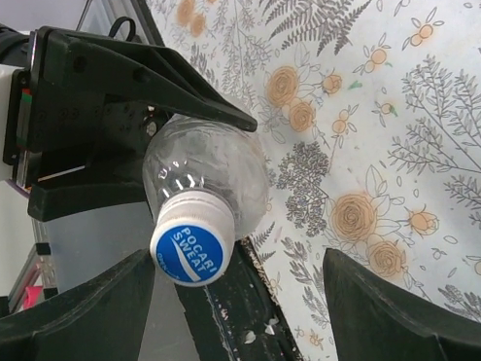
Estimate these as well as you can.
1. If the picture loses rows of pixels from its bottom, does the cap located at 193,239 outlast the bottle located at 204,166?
no
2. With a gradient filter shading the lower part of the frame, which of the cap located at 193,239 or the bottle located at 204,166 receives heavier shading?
the cap
